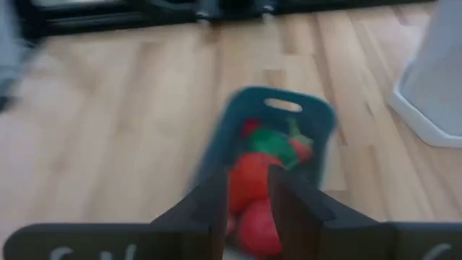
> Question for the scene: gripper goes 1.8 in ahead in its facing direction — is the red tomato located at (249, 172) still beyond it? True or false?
true
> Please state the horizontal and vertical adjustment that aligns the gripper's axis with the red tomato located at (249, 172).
0.2 in to the right, 1.5 in down
